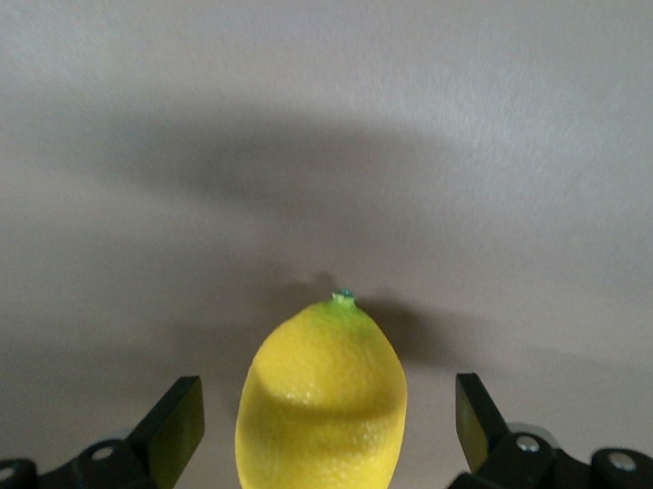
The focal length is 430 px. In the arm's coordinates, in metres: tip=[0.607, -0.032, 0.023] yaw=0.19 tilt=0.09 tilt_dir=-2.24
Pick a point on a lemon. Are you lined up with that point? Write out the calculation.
Lemon: at (323, 400)
Spot straight below the gripper: (330, 380)
Gap right in the image ≈ 0.001 m
Gap up in the image ≈ 0.008 m (measured in the arm's xy plane; from this camera angle, the point appears below the landing spot)
Image right, in the arm's axes = (cos(yaw), sin(yaw)) = (cos(0.19), sin(0.19)) = (0.982, 0.189)
Image up, in the arm's axes = (-sin(yaw), cos(yaw)) = (-0.189, 0.982)
Move = gap right * image right + gap up * image up = 0.001 * (0.982, 0.189) + 0.008 * (-0.189, 0.982) = (-0.001, 0.008) m
New position = tip + move = (0.607, -0.032) + (-0.001, 0.008) = (0.606, -0.024) m
Distance to move = sqrt((-0.001)^2 + 0.008^2) = 0.008 m
Lined up (within 0.02 m)? 0.008 < 0.02, so yes
